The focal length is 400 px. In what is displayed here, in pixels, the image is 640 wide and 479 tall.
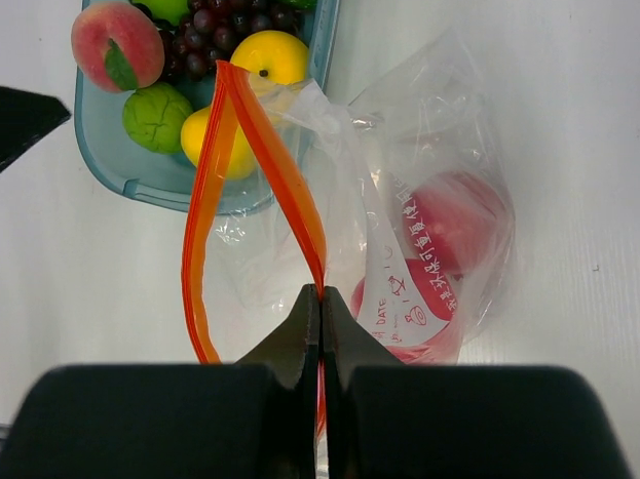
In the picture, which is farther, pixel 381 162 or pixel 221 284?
pixel 221 284

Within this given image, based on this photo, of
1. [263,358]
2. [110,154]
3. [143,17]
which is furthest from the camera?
[110,154]

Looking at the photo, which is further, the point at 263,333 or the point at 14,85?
the point at 14,85

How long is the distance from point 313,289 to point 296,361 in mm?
59

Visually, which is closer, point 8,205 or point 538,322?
point 538,322

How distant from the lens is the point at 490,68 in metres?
0.335

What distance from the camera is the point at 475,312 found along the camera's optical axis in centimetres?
32.5

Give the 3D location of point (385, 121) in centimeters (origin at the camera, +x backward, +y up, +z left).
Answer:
(-35.5, 10.4, -5.8)

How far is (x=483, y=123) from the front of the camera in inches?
13.35

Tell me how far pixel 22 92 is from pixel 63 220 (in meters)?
0.353

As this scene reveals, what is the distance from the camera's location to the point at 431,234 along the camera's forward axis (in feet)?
0.928

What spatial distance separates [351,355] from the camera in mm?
83

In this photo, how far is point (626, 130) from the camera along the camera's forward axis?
0.994ft

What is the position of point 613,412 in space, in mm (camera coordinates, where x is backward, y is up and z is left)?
(-312, -138, -234)

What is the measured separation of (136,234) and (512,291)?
410mm

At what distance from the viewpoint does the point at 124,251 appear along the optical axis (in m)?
0.487

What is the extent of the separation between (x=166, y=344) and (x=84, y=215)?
0.197 meters

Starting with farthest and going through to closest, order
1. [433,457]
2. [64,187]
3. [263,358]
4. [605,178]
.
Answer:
[64,187] → [605,178] → [263,358] → [433,457]

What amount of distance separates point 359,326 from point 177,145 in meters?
0.355

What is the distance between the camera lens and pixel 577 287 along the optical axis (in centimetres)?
31.8

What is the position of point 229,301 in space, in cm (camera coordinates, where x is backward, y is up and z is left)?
(-43.5, -6.7, 9.8)

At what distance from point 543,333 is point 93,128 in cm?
45.1

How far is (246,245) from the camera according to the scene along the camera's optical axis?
424mm
